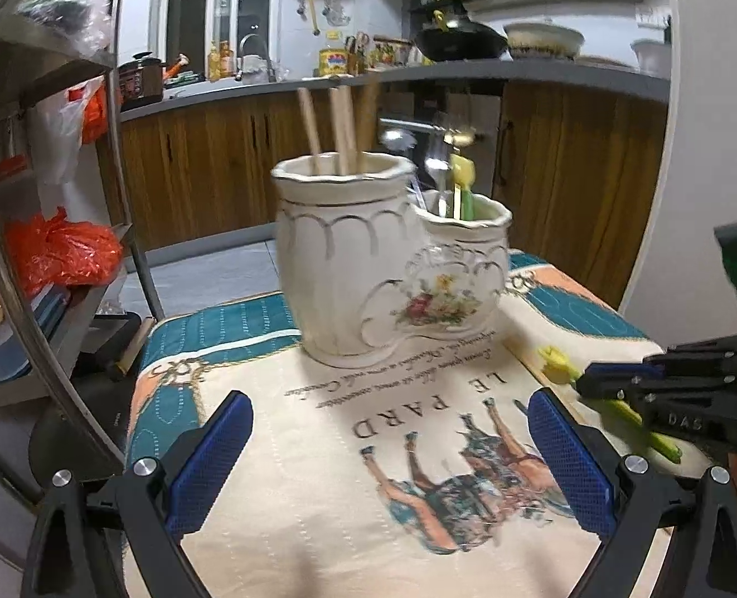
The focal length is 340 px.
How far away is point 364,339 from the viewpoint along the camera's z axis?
0.218m

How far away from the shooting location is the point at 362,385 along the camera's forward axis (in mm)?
223

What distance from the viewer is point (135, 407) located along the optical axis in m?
0.196

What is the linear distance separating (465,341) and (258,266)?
133.6 centimetres

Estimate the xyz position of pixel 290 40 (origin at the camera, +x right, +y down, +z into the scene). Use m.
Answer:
(-0.495, -1.553, 1.592)

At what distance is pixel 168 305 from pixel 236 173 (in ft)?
2.190

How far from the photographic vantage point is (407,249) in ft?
0.651

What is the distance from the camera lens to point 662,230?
303mm

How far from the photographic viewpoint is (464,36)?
87.6 centimetres

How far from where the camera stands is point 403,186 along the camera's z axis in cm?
18.4

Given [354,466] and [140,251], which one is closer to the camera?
[354,466]

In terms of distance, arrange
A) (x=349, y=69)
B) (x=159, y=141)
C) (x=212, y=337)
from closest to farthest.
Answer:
(x=212, y=337) → (x=159, y=141) → (x=349, y=69)

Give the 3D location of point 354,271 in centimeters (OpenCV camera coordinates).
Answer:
(-0.8, -1.5, 18.6)

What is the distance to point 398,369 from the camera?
235 mm

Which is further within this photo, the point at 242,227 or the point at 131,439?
the point at 242,227

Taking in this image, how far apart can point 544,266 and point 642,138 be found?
11.97 inches

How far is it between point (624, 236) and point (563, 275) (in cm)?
24.1

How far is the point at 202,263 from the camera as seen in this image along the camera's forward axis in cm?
149.6

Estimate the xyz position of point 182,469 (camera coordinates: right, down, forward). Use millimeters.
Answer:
(-47, 42, 68)

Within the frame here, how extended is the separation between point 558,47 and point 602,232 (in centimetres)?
58.8

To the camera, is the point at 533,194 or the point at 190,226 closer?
the point at 533,194

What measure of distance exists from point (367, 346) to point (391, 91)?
3.653 ft

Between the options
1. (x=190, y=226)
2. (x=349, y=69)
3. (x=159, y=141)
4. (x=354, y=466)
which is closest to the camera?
(x=354, y=466)
